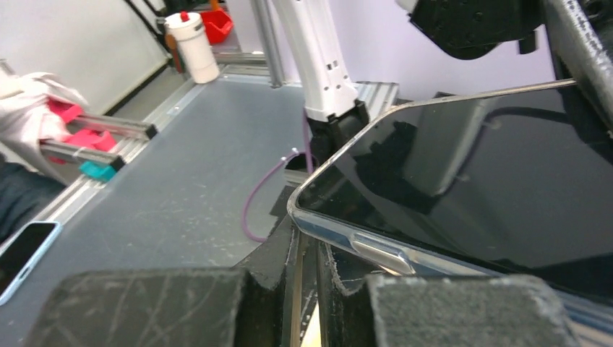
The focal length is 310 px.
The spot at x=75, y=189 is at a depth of 0.655 m.
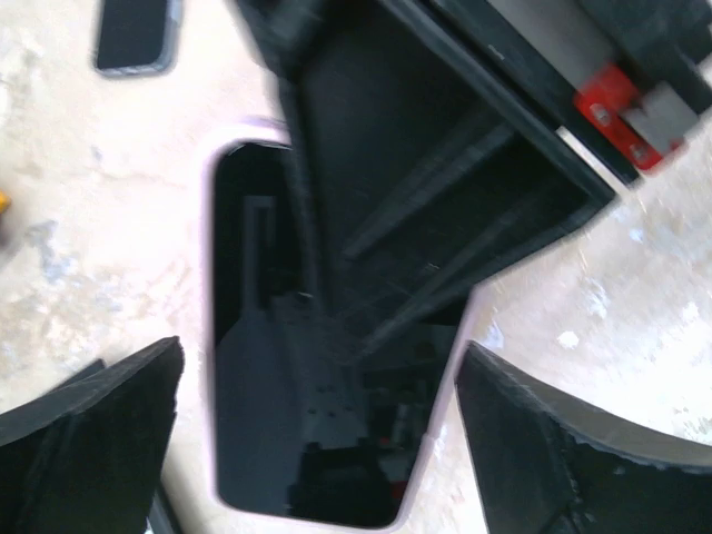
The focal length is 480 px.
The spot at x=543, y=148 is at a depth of 0.080 m.
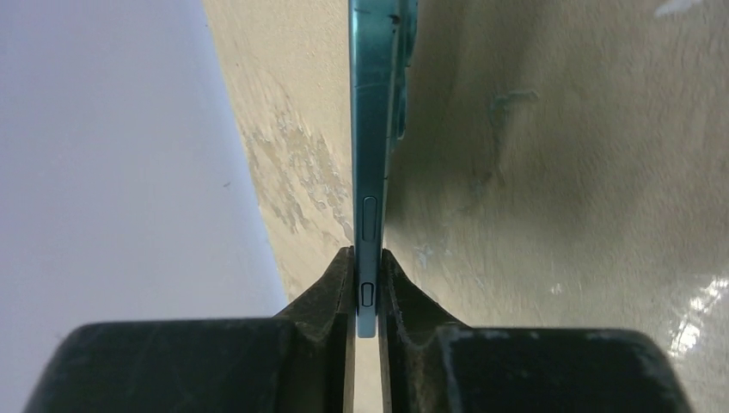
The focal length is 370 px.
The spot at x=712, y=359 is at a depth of 0.101 m.
